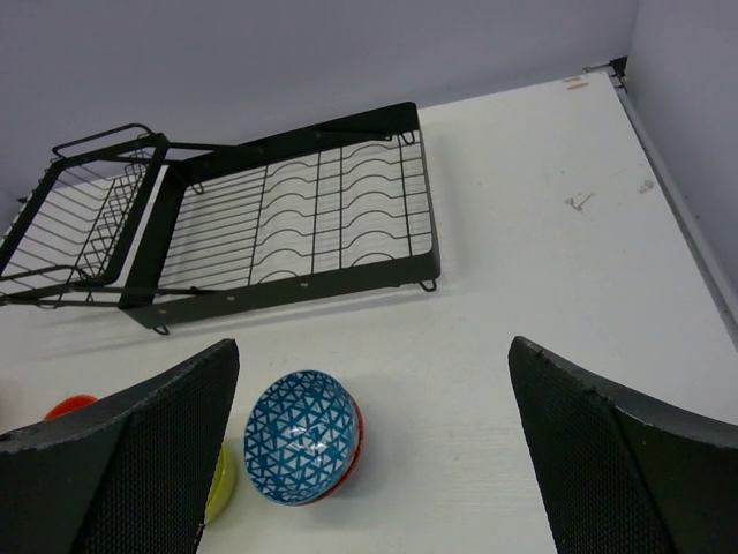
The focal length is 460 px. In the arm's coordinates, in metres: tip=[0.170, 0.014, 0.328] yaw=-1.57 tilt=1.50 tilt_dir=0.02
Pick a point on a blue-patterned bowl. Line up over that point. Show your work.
Blue-patterned bowl: at (303, 438)
Where the gripper would land: (475, 505)
Offset right in the picture ≈ -0.152 m
Offset up in the picture ≈ 0.060 m
Picture right, in the arm's axes = (cos(yaw), sin(yaw)) = (cos(-1.57), sin(-1.57)) = (0.001, -1.000)
Picture up, in the arm's axes = (-sin(yaw), cos(yaw)) = (1.000, 0.001)
Move = offset right × picture right + offset up × picture up = -0.152 × (0.001, -1.000) + 0.060 × (1.000, 0.001) = (0.060, 0.152) m
Goal = tip + move = (0.170, 0.014) + (0.060, 0.152) = (0.230, 0.166) m
Distance to move = √(0.060² + 0.152²) = 0.163 m
Lined up before the move (within 0.02 m)? 0.163 ≥ 0.02, so no
